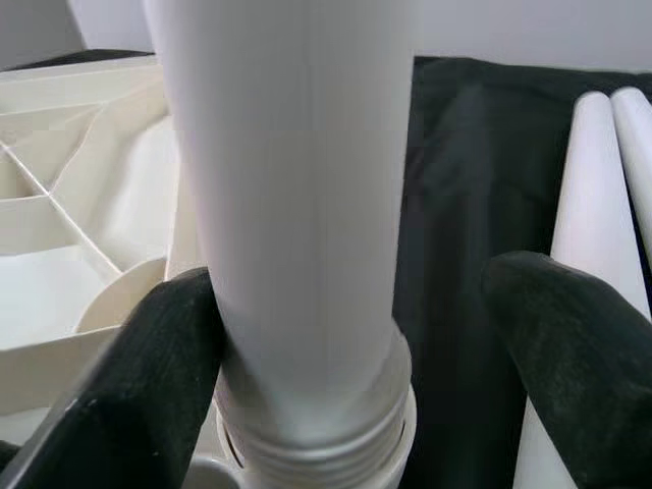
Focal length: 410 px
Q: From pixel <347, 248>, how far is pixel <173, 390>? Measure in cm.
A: 3.5
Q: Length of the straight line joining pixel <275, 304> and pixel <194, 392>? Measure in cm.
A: 2.2
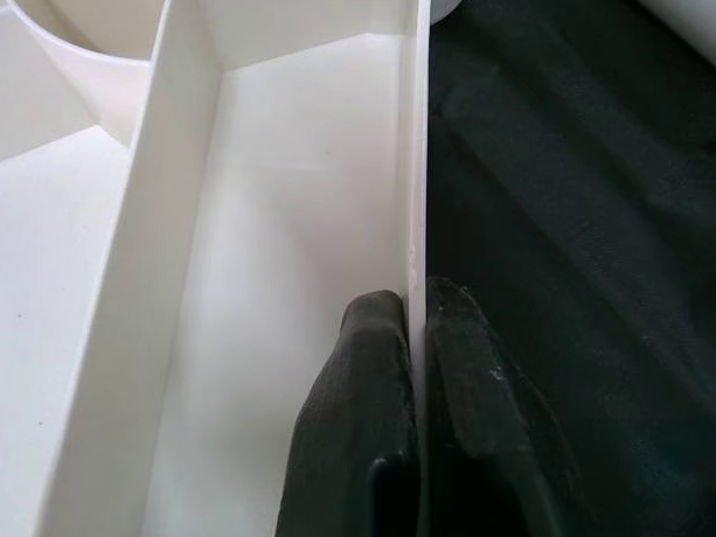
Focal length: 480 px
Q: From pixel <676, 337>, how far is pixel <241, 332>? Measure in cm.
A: 14.0
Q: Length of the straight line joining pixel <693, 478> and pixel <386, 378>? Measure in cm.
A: 12.9
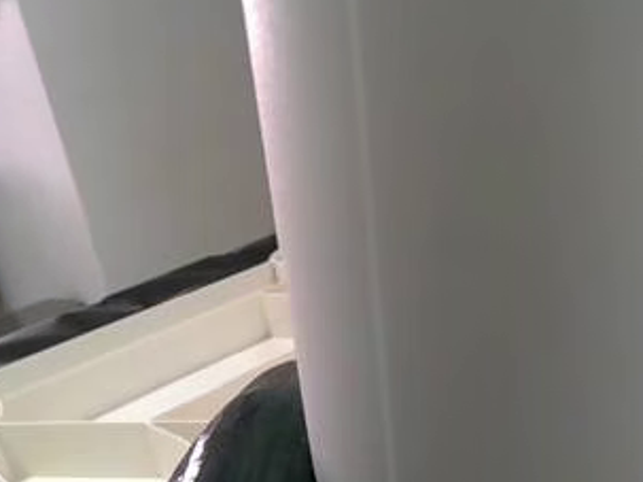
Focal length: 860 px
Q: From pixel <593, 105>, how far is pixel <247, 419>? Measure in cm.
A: 3.8
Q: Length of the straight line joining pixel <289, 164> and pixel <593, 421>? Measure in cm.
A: 2.7
